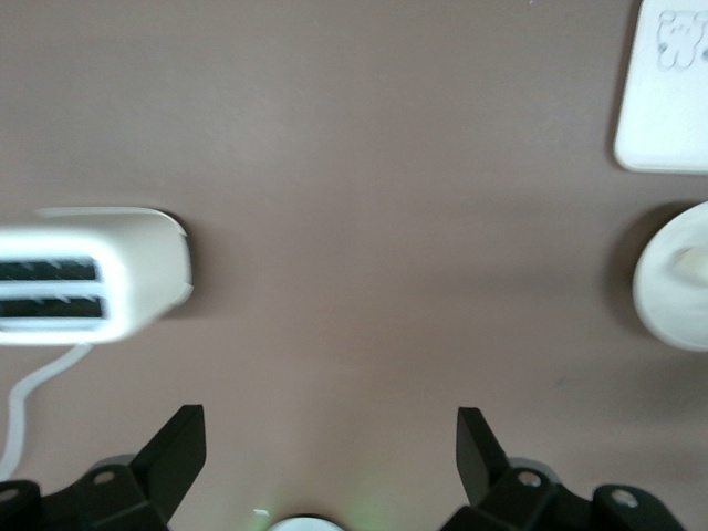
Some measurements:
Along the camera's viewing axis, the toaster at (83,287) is 0.45 meters out.
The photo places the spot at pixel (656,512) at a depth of 0.09 meters.
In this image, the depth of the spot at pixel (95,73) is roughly 0.54 meters.
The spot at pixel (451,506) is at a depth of 0.69 meters.
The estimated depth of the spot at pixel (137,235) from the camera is 0.49 meters.
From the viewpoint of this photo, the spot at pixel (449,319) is 0.61 meters away.
